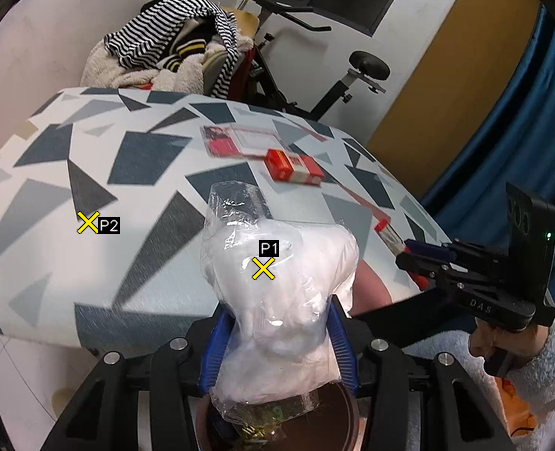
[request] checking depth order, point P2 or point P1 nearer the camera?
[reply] point P1
